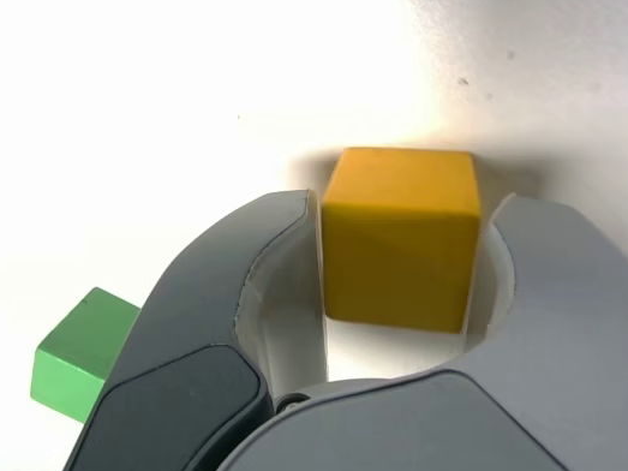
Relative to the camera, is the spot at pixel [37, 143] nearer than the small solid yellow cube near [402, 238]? no
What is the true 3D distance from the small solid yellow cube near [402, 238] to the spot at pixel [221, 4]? roughly 8.7 centimeters
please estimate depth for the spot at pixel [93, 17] roughly 14.7 centimeters
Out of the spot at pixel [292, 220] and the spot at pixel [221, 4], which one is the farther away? the spot at pixel [221, 4]
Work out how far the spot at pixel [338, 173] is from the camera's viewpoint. roughly 12.9 centimeters
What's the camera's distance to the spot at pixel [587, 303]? roughly 7.2 centimeters
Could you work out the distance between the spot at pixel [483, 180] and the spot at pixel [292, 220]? roughly 7.4 centimeters
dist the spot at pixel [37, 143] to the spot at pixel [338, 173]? roughly 12.4 centimeters
